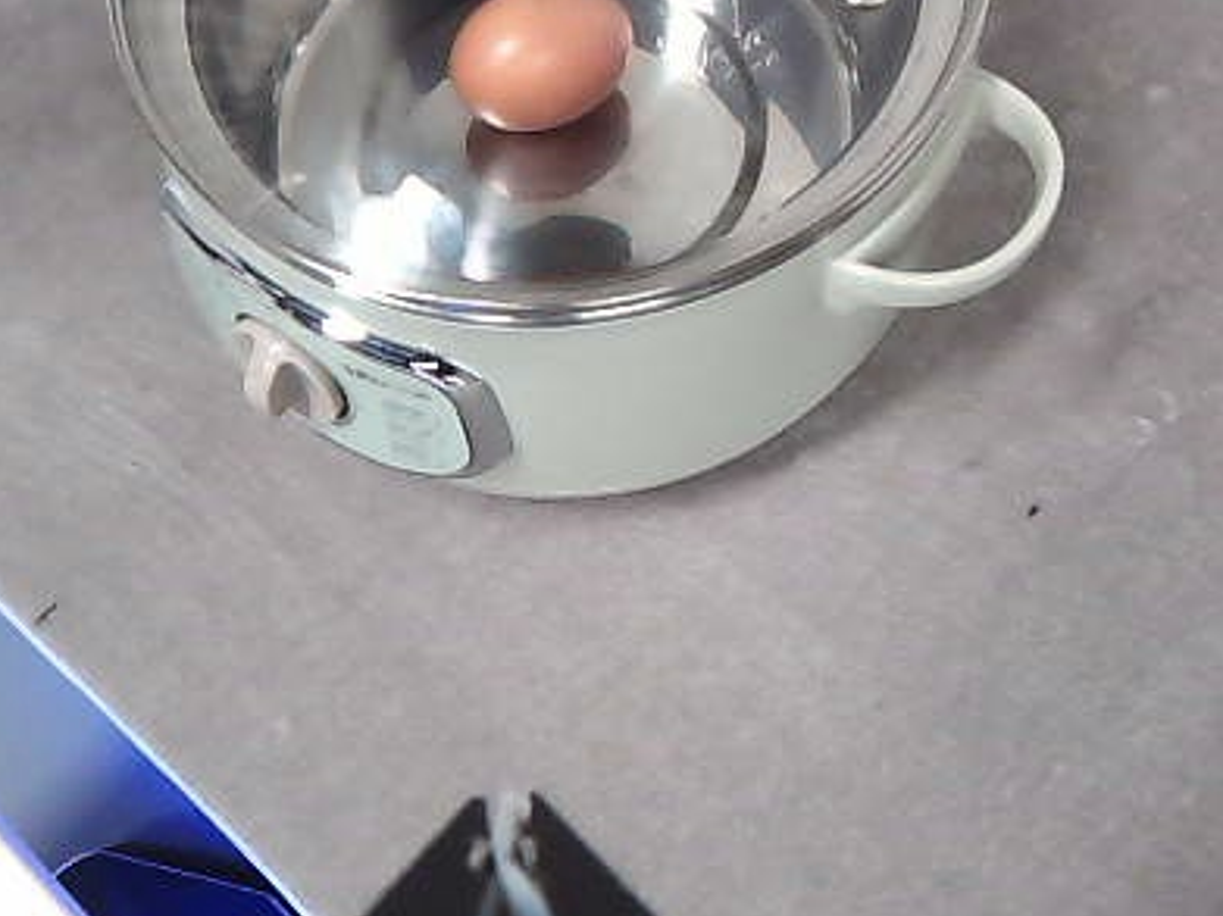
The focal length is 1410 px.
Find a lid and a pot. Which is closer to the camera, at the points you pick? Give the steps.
Lid: pixel (733, 70), depth ≈ 46.8 cm
Pot: pixel (577, 392), depth ≈ 37.8 cm
Depths: 37.8 < 46.8
Answer: pot
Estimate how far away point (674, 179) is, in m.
0.46
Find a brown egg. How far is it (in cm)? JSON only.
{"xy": [542, 54], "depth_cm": 43.0}
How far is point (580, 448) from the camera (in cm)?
40.7
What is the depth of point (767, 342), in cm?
38.2
